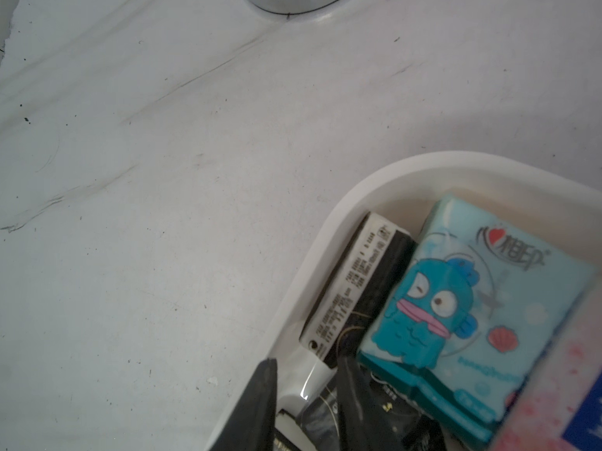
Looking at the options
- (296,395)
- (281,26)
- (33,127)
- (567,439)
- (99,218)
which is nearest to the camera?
(567,439)

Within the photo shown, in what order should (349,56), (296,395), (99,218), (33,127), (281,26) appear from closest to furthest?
(296,395), (349,56), (281,26), (99,218), (33,127)

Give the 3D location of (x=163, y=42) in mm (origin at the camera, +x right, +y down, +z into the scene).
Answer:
(-131, -163, 253)

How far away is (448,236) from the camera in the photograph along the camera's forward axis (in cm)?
9.9

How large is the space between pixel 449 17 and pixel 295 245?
170 millimetres

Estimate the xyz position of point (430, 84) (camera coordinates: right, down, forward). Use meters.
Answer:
(0.082, -0.083, 0.162)

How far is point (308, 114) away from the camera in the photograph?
7.45 inches

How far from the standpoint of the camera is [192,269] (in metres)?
0.207

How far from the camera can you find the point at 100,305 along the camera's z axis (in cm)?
23.5

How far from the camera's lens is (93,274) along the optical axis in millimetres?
243

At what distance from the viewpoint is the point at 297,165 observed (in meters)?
0.187

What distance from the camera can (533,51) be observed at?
14.4cm

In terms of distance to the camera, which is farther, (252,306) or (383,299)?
(252,306)

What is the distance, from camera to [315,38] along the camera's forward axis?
19.6cm

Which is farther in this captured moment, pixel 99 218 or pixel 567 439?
pixel 99 218

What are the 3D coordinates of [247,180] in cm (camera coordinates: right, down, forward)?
(-4.0, -3.2, 20.0)

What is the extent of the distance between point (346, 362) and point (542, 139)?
6.00 inches

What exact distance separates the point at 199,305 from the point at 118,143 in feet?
0.567

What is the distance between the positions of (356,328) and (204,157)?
0.577ft

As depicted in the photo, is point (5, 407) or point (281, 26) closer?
point (281, 26)

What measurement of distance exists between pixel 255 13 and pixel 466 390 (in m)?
0.272

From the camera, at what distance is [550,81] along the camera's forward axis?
13.9 cm

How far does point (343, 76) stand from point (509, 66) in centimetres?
9.8
